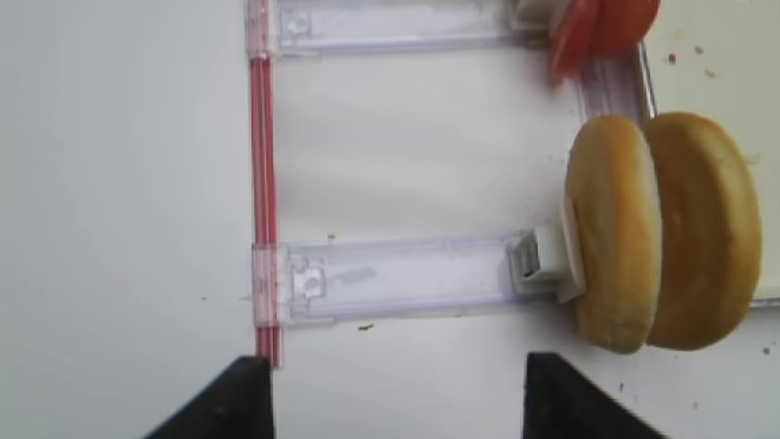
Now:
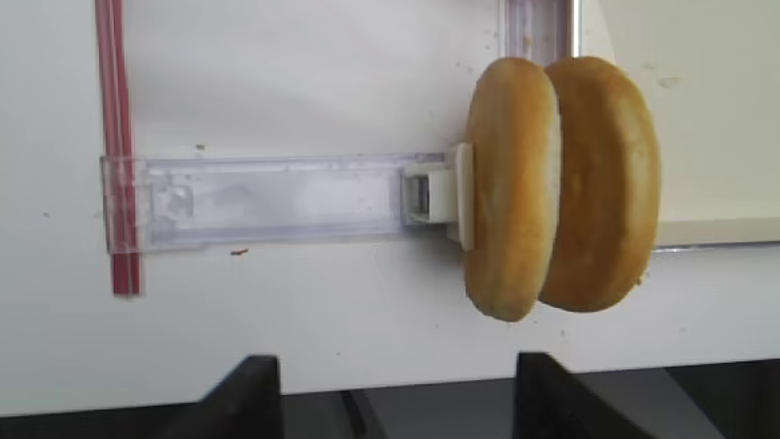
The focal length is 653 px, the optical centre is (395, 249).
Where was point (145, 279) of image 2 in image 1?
[284, 353]
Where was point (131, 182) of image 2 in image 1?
[275, 263]
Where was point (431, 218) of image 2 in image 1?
[542, 268]
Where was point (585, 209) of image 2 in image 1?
[688, 235]
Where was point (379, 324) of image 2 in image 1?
[499, 394]
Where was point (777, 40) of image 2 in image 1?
out of view
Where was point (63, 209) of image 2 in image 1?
[219, 292]
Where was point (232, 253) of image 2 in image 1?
[359, 328]
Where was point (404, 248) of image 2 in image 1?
[516, 320]
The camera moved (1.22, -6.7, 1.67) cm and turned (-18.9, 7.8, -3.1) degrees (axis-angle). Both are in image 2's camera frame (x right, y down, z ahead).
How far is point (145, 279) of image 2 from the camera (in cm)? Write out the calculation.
Same point in image 1: (284, 353)
Lens distortion: small
Corrected for the turn = (284, 353) rotated by (18.9, -7.8, 3.1) degrees = (189, 126)
Parallax in y = 126 − 279 = -153 px
Pixels from centre = 126 − 249 = -123 px
Depth = (focal length × move down − pixels from centre × move ahead) / parallax = (653 × (-6.7) − (-123) × 1.67) / (-153) = (-4375.1 − (-205.41)) / (-153) = -4169.69 / (-153) = 27.3 cm
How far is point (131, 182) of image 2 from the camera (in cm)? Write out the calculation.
Same point in image 1: (275, 263)
Lens distortion: small
Corrected for the turn = (275, 263) rotated by (18.9, -7.8, 3.1) degrees = (176, 27)
Parallax in y = 27 − 182 = -155 px
Pixels from centre = 27 − 249 = -222 px
Depth = (focal length × move down − pixels from centre × move ahead) / parallax = (653 × (-6.7) − (-222) × 1.67) / (-155) = (-4375.1 − (-370.74)) / (-155) = -4004.36 / (-155) = 25.8 cm
